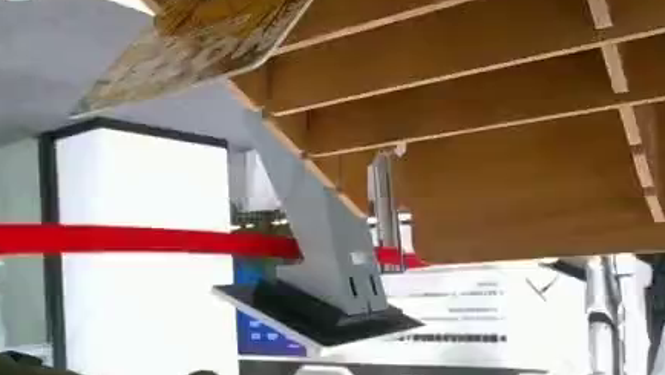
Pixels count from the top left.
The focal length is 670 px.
Query: Based on this photo, what's the distance between point 500,155 and point 109,185 (meters)?
Result: 3.71m
Query: Check if point 348,238 is closer to camera than point 256,86. Answer yes or no.
Result: no
Query: does point 500,155 exceed 0.22m in distance from the camera
Answer yes or no.
Result: yes
Query: Point 330,257 closer than point 109,185? Answer yes or no.
Result: yes
Query: Which of these is closer to the viewer: point 242,54 or point 604,300?
Result: point 242,54
